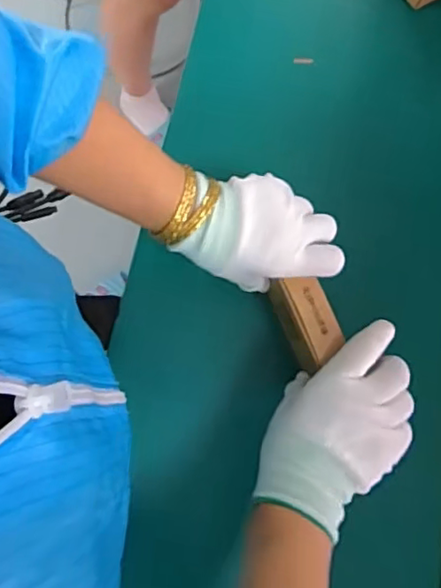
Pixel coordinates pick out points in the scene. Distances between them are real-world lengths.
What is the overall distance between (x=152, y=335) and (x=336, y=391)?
18.8cm

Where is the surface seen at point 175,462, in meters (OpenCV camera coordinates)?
(-0.035, 0.125, 0.505)

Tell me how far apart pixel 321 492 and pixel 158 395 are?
0.168 metres

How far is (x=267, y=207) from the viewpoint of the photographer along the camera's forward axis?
44.9 cm

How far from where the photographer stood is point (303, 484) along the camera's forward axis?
1.403ft

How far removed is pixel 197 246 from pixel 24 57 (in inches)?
7.65

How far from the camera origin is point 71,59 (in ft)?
1.069

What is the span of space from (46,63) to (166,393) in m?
0.311

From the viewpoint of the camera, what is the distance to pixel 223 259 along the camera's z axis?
45.5cm

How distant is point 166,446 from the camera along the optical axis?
513mm

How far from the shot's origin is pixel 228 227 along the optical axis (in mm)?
447

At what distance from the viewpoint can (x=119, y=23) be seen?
0.983 metres

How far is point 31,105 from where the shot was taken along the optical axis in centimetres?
32.1

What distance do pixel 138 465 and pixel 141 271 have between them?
0.170m

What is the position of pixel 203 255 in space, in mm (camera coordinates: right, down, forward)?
(-13, -33, 457)

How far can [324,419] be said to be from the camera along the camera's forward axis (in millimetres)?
443

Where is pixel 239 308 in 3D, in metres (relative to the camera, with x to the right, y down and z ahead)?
(0.017, 0.008, 0.553)
